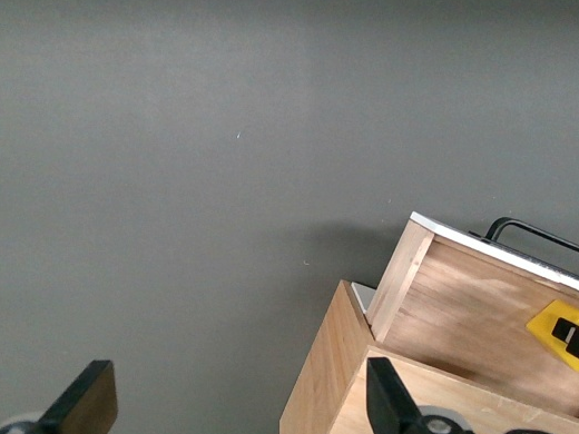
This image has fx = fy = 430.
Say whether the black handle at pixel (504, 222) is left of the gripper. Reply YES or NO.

NO.

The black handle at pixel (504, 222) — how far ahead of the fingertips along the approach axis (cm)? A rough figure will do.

30cm.

